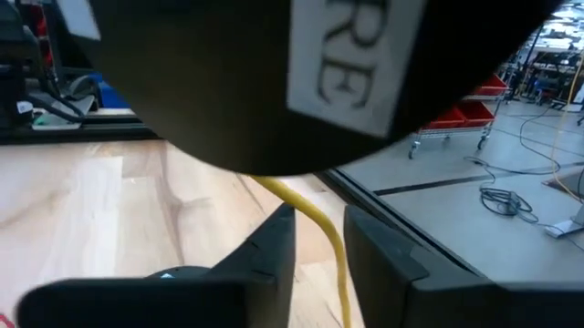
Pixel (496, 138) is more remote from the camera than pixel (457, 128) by 0.66 m.
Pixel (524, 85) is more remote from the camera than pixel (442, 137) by 1.13 m.
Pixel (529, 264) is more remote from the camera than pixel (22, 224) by 1.28 m.
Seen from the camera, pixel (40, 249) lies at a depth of 0.22 m.
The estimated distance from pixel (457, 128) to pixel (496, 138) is 1.08 m.
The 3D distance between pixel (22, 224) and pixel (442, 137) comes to 3.76 m.
